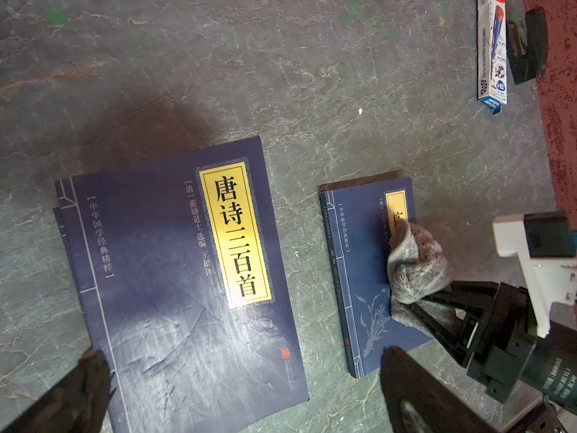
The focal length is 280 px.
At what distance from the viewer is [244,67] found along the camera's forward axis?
0.267m

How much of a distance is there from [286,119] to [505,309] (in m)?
0.257

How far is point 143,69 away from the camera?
8.47 inches

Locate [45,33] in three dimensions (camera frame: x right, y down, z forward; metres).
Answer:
(-0.184, -0.130, 0.178)

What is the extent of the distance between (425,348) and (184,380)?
313 millimetres

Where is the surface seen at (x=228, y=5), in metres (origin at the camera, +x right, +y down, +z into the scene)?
(-0.061, -0.195, 0.261)

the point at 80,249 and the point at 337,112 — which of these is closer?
the point at 80,249

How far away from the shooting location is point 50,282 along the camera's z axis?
176 millimetres

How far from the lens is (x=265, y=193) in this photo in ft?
0.578

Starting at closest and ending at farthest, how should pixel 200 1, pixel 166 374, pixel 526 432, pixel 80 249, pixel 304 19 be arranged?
pixel 80 249 → pixel 166 374 → pixel 200 1 → pixel 304 19 → pixel 526 432

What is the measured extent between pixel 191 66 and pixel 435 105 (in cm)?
34.6

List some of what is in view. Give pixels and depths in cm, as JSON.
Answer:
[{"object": "fluffy grey cloth", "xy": [417, 268], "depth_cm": 30.5}, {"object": "blue book", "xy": [362, 298], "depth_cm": 31.6}]

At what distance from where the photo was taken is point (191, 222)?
0.571 feet

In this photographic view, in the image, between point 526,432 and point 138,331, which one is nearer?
point 138,331

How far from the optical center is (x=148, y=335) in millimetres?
167

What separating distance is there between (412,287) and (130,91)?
1.033ft

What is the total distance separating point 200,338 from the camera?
182 millimetres

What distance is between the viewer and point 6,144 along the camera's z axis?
0.538ft
